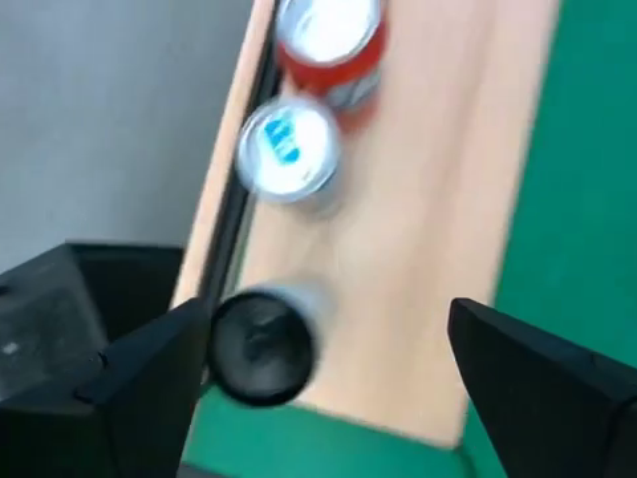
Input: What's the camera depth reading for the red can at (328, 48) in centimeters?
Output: 23.2 cm
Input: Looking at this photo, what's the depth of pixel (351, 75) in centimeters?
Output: 24.7 cm
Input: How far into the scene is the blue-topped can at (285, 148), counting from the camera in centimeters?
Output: 21.0 cm
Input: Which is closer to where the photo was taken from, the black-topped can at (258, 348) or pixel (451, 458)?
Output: the black-topped can at (258, 348)
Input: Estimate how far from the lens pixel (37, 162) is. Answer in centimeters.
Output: 132.5 cm
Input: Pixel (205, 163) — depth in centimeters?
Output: 126.3 cm
